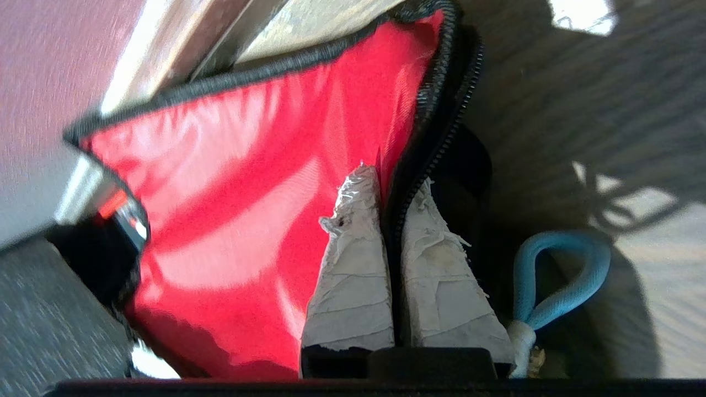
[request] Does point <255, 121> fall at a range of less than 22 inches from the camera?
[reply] yes
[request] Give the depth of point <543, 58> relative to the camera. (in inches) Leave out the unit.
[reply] 6.7
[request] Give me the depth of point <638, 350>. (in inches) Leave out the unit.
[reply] 8.8
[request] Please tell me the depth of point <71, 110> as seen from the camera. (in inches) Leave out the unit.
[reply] 9.5
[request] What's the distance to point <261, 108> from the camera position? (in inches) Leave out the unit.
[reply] 8.8
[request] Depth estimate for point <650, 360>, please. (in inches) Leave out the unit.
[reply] 8.8
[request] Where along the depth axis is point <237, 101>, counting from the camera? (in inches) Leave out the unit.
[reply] 9.0
